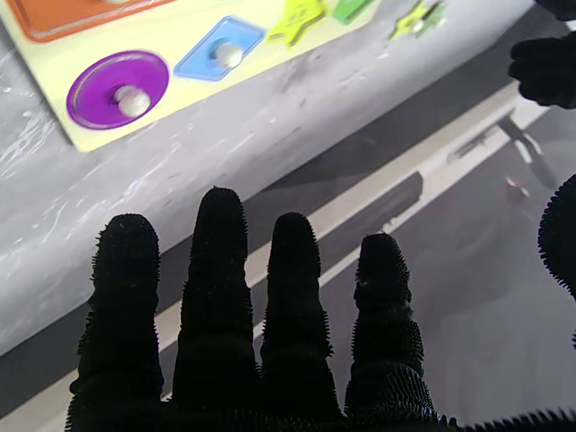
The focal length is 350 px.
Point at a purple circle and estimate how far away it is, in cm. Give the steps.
Position in the image: (136, 69)
Edges: (69, 114), (167, 65)
Size in pixels = sqrt((167 - 69)^2 + (114 - 65)^2) = 110 px
True size: about 4.8 cm
Distance from the camera = focal length * true size / size in pixels = 350 * 4.8 / 110 = 15.3 cm
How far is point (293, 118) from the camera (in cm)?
36.4
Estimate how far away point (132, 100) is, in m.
0.16
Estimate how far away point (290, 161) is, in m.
0.50
